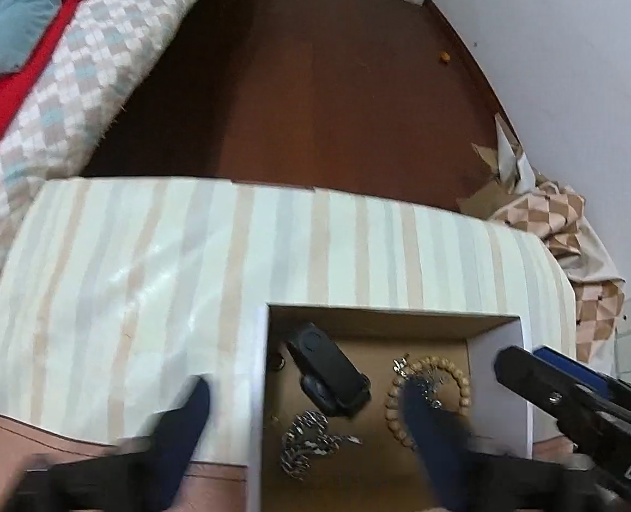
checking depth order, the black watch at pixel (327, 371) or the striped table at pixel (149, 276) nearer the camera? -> the black watch
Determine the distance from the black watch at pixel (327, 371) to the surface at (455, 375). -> 12.5 cm
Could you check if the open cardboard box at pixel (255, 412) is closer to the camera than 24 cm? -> yes
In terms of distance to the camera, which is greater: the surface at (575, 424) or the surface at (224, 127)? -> the surface at (224, 127)
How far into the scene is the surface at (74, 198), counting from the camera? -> 25.2 cm
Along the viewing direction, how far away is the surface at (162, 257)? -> 24.3 cm
